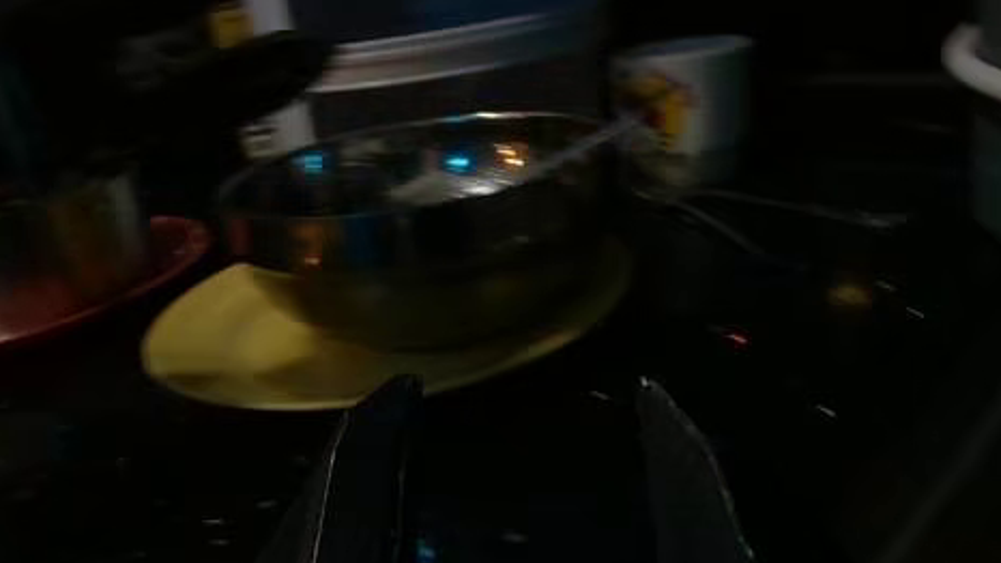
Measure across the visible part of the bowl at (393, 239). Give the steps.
True size ≈ 13.7 cm
Edge pixels: (250, 262), (604, 207)
Size in pixels = √((604 − 250)² + (262 − 207)²) = 358 px
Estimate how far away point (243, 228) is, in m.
0.324
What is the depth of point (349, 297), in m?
0.313
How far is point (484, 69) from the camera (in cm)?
46.6
